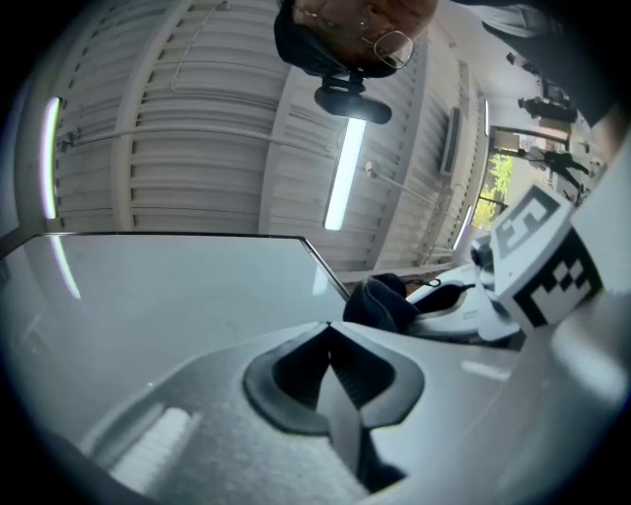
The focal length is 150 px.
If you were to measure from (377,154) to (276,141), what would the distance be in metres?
1.20

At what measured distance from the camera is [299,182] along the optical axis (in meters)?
1.34

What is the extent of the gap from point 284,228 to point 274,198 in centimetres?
31.5

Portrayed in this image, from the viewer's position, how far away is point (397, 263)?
2.68 metres

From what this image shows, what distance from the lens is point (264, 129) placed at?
101.4 cm

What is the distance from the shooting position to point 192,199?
1024 mm

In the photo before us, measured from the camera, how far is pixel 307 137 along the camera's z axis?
3.854 ft

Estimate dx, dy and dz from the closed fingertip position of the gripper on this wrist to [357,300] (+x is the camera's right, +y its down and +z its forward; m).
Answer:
(0.024, -0.008, 0.024)

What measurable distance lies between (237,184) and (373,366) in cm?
148.5

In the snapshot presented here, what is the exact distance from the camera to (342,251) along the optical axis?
197.9 centimetres

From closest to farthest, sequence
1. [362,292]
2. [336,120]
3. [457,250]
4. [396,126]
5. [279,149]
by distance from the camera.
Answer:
[362,292]
[279,149]
[336,120]
[396,126]
[457,250]

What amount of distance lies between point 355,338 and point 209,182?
59.87 inches

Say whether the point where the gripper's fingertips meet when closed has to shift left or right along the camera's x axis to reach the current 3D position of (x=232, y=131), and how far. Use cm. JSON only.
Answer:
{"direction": "left", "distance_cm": 64.9}

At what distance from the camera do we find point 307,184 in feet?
4.53

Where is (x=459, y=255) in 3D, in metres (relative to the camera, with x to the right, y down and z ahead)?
(3.589, 0.095, 3.094)

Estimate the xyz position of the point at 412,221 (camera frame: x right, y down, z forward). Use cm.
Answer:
(153.6, -53.1, 230.6)

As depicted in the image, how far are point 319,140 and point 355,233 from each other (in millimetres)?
1175

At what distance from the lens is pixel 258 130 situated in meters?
1.00

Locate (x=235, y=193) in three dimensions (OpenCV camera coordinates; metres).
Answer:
(-0.783, -0.524, 1.170)

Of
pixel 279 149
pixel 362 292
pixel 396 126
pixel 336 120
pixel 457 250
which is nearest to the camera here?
pixel 362 292

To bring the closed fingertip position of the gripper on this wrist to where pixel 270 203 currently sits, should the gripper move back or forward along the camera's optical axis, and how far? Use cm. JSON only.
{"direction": "forward", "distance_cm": 105.9}

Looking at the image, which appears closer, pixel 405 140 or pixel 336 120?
pixel 336 120

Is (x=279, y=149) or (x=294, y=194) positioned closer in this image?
(x=279, y=149)

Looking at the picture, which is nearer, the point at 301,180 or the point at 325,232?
the point at 301,180

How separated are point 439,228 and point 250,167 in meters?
3.17

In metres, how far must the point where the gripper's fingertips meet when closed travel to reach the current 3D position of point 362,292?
0.04

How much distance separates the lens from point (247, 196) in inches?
48.41
